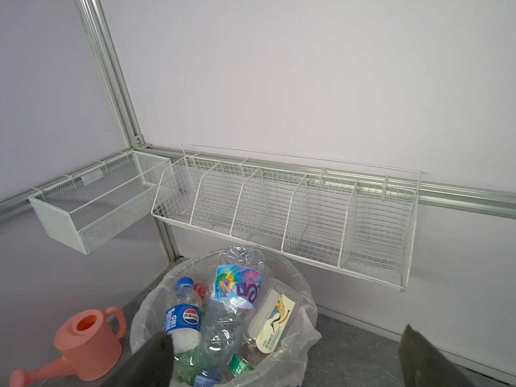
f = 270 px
Prompt: Tell me the sideways offset of the bottle seen at x=182, y=322 relative to the end effector. (Unit: cm) A rough figure will do. Answer in JSON. Use signs: + is left.
Response: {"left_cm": 16}

Prompt: Estimate how far from the lens the bottle seen at x=182, y=322 is. (Unit: cm) A rough figure will do. Answer in JSON.
Response: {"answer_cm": 41}

